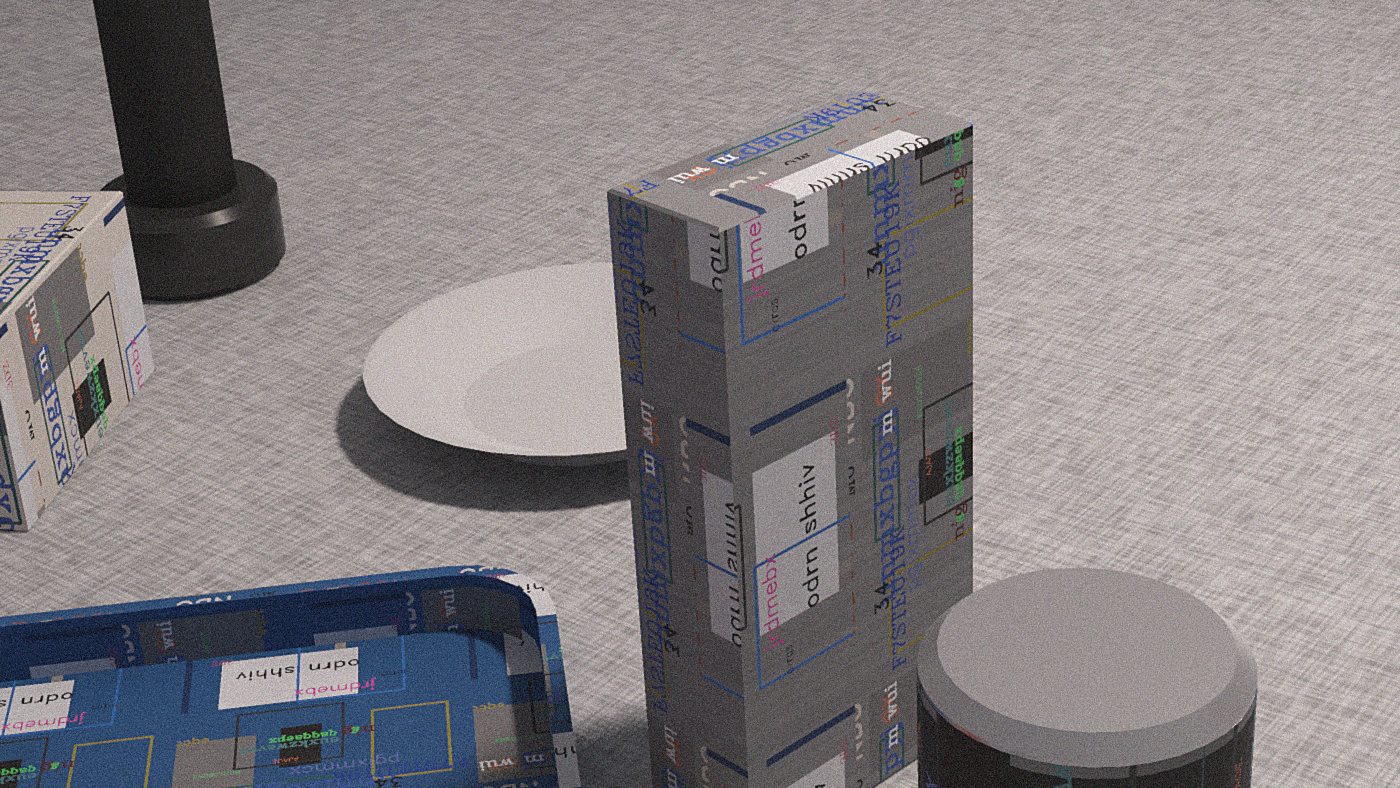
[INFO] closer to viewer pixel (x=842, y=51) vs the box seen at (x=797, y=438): the box seen at (x=797, y=438)
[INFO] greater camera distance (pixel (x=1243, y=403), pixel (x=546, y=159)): pixel (x=546, y=159)
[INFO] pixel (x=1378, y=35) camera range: 112.9 cm
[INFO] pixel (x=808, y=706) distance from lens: 58.5 cm
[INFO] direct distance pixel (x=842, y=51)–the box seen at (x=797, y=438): 62.9 cm
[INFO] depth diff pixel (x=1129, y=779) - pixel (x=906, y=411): -14.8 cm
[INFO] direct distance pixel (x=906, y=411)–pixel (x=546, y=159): 49.2 cm
